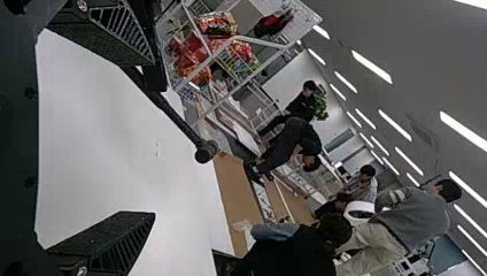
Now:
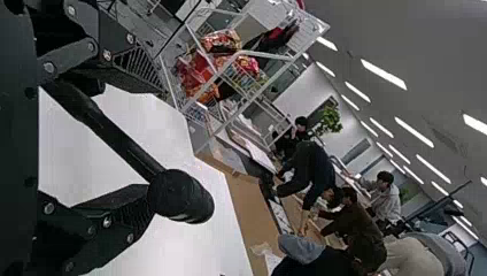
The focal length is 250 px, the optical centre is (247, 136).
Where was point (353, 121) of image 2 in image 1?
[338, 111]
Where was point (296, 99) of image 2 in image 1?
[286, 85]
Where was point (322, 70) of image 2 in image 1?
[313, 58]
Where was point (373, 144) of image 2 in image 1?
[357, 134]
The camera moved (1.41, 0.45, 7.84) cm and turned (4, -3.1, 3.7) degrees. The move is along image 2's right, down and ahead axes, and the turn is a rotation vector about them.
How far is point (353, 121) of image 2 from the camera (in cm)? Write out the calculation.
Match in image 1: (338, 111)
Lens distortion: small
With the camera's turn undone = (338, 111) rotated by (-4, 3.1, -3.7) degrees = (352, 122)
Parallax in x = 352 - 353 = -1 px, too small to triangulate
Estimated depth ≈ 732.7 cm
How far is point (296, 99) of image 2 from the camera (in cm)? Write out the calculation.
Match in image 1: (286, 85)
Lens distortion: small
With the camera's turn undone = (286, 85) rotated by (-4, 3.1, -3.7) degrees = (297, 100)
Parallax in x = 297 - 296 = 1 px, too small to triangulate
Estimated depth ≈ 696.6 cm
